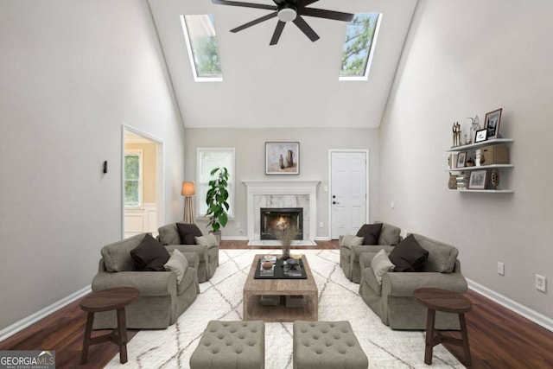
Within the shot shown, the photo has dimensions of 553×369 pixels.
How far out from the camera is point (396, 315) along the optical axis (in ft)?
8.49

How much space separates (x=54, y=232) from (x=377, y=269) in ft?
11.2

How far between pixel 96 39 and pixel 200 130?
11.3 ft

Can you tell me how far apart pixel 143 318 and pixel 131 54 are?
3887mm

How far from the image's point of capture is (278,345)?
233 cm

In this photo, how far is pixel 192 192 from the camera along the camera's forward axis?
6.21 meters

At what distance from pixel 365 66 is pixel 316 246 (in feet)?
13.2

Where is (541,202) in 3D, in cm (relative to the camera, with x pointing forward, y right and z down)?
(273, 259, 18)

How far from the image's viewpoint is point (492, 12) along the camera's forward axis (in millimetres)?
3250

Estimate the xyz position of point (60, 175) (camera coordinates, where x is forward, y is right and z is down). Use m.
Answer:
(3.04, -2.36, -0.09)

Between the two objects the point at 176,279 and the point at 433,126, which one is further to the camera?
the point at 433,126

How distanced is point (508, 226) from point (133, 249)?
13.4ft

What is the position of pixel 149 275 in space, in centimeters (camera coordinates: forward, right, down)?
(261, -118, 85)

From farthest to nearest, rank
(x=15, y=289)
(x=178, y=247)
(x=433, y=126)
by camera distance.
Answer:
(x=433, y=126) → (x=178, y=247) → (x=15, y=289)

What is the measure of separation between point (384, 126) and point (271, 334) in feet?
18.4

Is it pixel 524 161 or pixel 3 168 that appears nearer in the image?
pixel 3 168

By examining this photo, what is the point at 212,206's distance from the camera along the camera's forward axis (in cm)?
607

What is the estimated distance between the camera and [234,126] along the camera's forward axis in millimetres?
6871

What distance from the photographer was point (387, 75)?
234 inches

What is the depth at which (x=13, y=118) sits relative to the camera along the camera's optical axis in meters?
2.50

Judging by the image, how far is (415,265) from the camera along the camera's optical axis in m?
2.78

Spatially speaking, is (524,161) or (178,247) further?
(178,247)

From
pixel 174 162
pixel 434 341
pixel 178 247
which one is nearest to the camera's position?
pixel 434 341
